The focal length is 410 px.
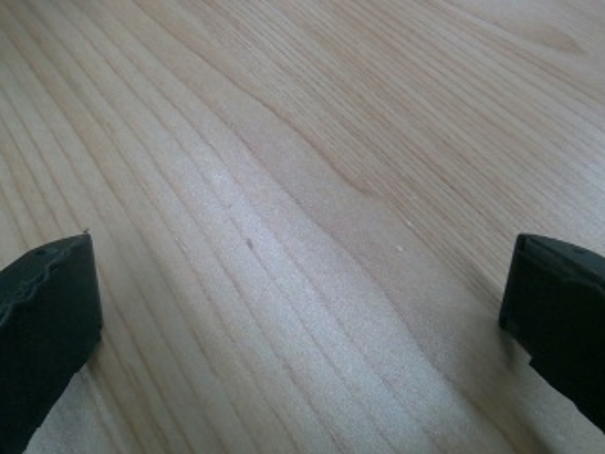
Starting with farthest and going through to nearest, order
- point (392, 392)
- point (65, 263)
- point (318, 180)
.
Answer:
point (318, 180) → point (392, 392) → point (65, 263)

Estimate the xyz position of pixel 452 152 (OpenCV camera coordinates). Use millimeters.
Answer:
(42, -21, 120)

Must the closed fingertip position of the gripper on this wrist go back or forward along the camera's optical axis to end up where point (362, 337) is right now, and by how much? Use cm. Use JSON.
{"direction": "back", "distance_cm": 1.8}

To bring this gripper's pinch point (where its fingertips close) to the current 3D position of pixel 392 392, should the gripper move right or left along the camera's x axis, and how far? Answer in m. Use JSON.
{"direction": "right", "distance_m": 0.021}

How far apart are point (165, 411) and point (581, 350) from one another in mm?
78

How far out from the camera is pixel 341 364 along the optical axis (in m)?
0.092

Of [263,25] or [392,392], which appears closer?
[392,392]

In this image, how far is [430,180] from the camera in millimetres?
115

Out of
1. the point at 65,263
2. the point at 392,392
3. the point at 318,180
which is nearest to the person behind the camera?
the point at 65,263

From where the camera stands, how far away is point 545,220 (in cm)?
11.2

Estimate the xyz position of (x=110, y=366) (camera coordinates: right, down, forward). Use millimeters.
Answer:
(-43, 31, 88)

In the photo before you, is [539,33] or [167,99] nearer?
[167,99]

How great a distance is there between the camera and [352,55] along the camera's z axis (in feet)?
0.440

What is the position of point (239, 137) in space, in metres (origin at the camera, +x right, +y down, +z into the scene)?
(-0.018, -0.026, 0.117)

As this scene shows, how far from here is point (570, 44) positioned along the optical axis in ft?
0.468

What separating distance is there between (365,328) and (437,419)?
23 millimetres

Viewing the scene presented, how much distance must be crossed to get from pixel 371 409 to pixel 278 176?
6.1 cm

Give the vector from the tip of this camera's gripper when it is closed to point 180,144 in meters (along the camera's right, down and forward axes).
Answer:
(-0.033, -0.030, 0.002)

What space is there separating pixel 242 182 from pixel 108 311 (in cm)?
4.7

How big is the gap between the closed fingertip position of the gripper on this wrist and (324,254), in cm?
1.2

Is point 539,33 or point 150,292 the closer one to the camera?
point 150,292

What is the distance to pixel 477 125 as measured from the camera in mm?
125

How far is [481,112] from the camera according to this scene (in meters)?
0.127

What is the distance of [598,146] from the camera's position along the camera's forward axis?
12.4cm

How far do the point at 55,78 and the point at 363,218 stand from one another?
0.343ft

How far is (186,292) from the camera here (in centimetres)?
9.6

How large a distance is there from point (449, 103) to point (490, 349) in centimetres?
7.2
